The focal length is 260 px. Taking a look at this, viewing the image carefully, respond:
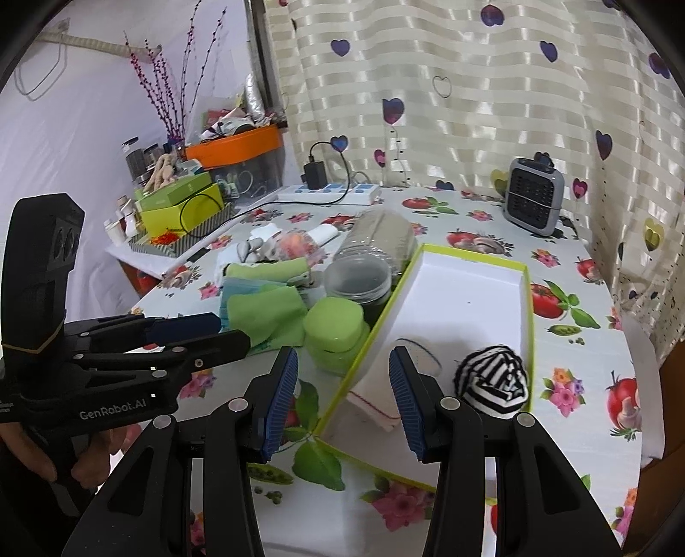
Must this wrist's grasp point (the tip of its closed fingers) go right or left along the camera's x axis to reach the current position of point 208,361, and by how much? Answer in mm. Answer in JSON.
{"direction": "left", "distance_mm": 74}

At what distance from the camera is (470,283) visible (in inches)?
12.23

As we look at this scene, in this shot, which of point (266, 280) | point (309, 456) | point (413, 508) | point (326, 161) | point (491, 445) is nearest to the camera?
point (491, 445)

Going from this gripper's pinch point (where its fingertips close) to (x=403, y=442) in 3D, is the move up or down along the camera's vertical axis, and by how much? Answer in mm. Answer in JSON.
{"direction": "down", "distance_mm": 87}

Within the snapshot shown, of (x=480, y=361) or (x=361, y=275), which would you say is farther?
(x=361, y=275)

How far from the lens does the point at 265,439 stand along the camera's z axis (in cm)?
6.7

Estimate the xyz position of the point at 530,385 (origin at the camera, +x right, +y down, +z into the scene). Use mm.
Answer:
(155, 80, 163)

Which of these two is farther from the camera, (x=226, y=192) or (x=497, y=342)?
(x=226, y=192)

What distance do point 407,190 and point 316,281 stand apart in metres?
0.390

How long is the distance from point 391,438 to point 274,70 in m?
0.916

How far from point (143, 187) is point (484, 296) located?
1121 millimetres

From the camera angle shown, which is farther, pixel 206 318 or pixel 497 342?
pixel 497 342

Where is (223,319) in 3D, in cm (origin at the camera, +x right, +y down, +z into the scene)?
(-12.6, 3.4, 26.3)

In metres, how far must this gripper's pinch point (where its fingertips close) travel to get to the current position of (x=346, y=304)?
0.104

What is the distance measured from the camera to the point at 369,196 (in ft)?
1.801

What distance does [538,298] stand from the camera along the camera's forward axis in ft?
0.893

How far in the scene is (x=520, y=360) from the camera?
18.5 centimetres

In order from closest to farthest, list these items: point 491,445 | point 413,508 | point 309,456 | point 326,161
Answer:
point 491,445
point 413,508
point 309,456
point 326,161

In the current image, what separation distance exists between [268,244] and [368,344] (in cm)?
23.3

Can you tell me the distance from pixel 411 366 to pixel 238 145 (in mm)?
681

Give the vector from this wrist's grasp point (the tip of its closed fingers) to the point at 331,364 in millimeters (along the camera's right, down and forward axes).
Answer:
(-10, 32, 98)

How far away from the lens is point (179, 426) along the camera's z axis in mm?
67

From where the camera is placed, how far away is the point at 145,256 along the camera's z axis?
577 mm

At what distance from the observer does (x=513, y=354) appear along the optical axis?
0.191m

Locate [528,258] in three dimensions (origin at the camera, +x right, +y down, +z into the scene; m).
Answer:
(0.298, -0.047, 0.341)

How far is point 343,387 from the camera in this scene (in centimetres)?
19.9

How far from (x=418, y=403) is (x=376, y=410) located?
0.326 ft
